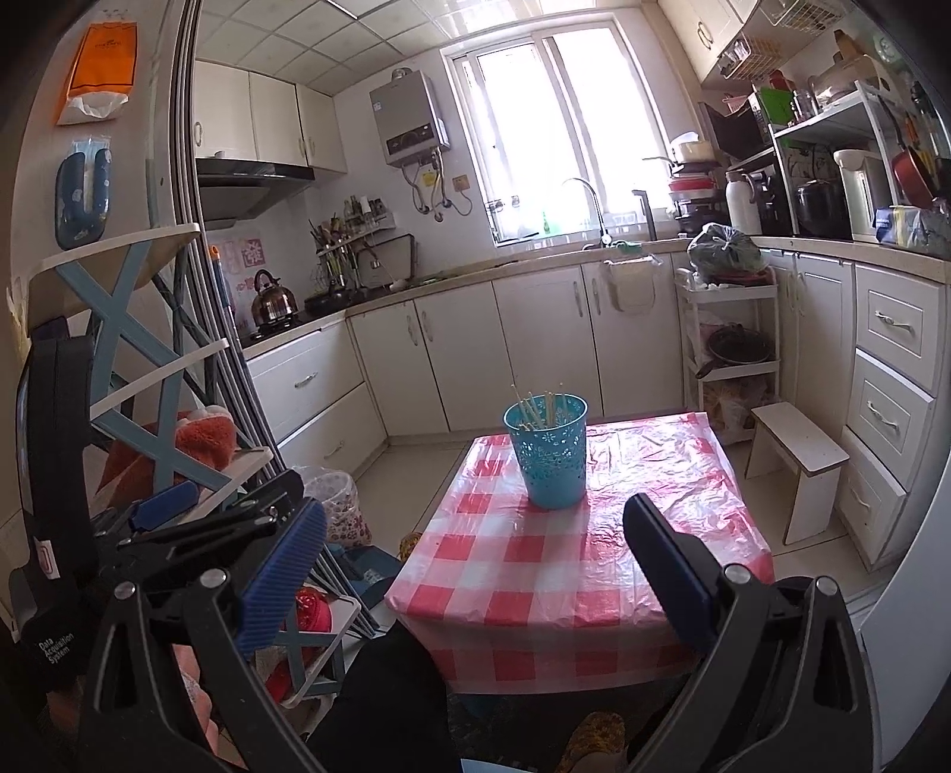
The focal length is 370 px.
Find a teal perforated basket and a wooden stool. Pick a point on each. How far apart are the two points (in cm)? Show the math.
Teal perforated basket: at (550, 457), depth ≈ 52.9 cm
Wooden stool: at (787, 439), depth ≈ 73.5 cm
Offset across the image ≈ 75.8 cm
Depth offset = 73.5 - 52.9 = 20.6 cm
Total distance = √(offset across the image² + depth offset²) = √(75.8² + 20.6²) = 78.5 cm
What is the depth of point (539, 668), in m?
0.385
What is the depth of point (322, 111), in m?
1.615
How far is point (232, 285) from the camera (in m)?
1.569
